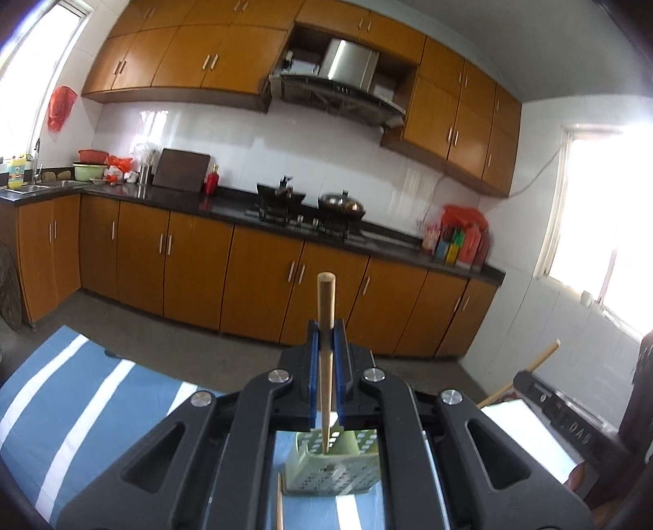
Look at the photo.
I need the depth offset of pixel (236,129) relative to pixel (339,348), please.
A) 1.42 m
B) 0.65 m
A)
From where the camera sits, does pixel (513,362) lie nearer than pixel (477,267)?
A) Yes
B) No
A)
depth of pixel (211,124)
A) 1.47 m
B) 3.50 m
C) 2.27 m
A)
How far away from the viewer does pixel (324,219) sit?
A) 0.84 m
B) 1.53 m
C) 0.46 m
B)
Could you estimate how far pixel (522,322) is from the camera?
A) 0.28 m
B) 1.32 m
C) 0.47 m
D) 0.78 m
B)
How far does pixel (324,219) sit from pixel (236,129)?
A) 0.93 m
B) 1.32 m
A)
How long would a straight line from pixel (513,362) to pixel (477,267) be?
A) 0.45 m
B) 0.81 m
C) 1.44 m
B)
